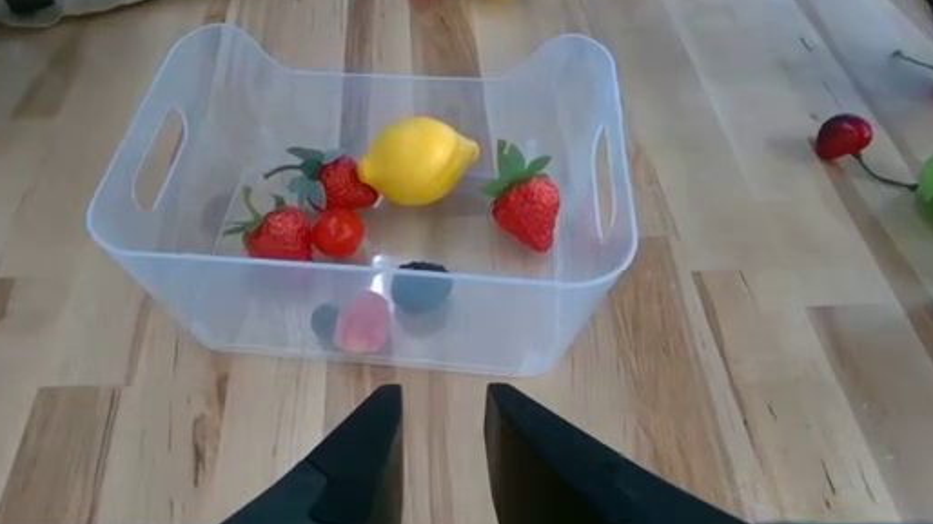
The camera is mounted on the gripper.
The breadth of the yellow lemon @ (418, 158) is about 0.043 meters.
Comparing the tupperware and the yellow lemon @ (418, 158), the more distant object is the tupperware.
